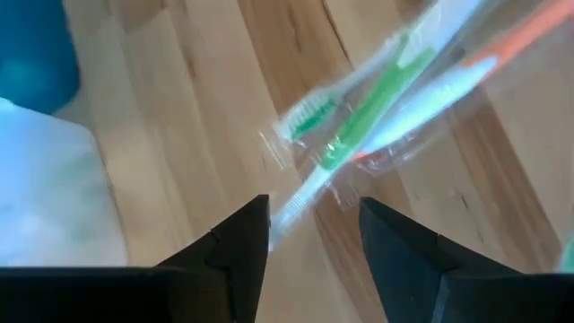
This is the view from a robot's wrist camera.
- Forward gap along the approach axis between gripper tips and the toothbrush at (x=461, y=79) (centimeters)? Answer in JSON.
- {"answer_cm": 2.7}
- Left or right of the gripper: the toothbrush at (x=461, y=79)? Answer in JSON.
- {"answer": "right"}
